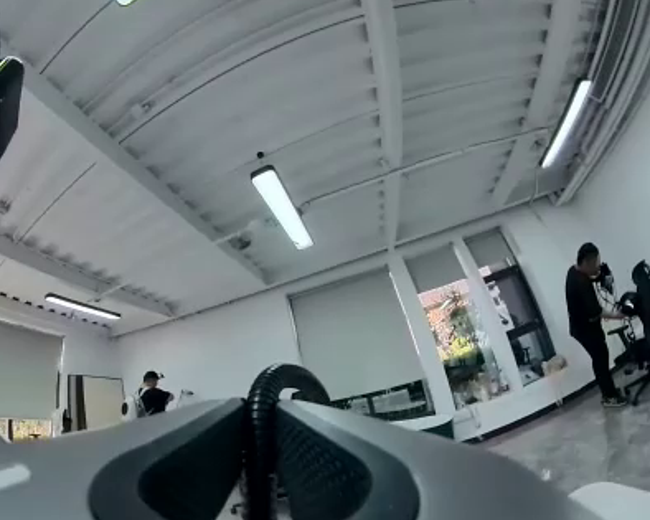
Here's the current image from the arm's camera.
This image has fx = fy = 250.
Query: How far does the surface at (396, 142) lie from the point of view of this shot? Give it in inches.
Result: 75.6 inches from the camera.
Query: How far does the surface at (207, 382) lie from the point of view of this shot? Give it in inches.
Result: 125.7 inches from the camera.
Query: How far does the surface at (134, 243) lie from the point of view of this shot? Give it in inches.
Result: 84.4 inches from the camera.
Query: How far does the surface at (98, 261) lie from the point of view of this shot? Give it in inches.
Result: 84.4 inches from the camera.
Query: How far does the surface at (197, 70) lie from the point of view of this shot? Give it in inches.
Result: 44.9 inches from the camera.
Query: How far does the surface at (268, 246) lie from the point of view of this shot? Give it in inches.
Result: 119.0 inches from the camera.
